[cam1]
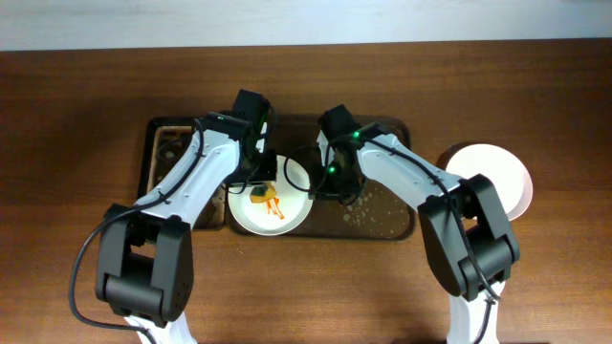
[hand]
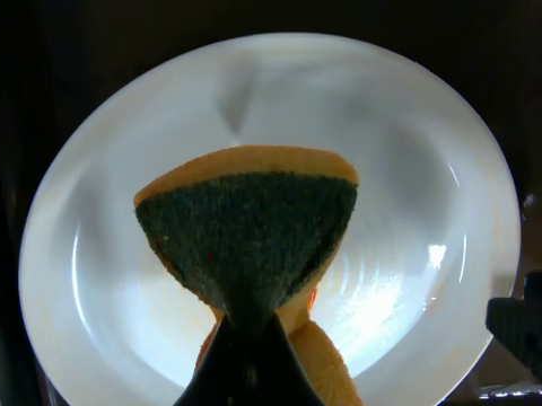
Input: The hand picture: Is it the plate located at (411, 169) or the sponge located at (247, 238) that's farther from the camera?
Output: plate
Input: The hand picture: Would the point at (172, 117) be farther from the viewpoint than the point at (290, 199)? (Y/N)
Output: Y
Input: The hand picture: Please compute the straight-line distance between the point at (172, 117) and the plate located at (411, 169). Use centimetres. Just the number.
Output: 9.4
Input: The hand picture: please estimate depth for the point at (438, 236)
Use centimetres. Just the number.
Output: 15.5
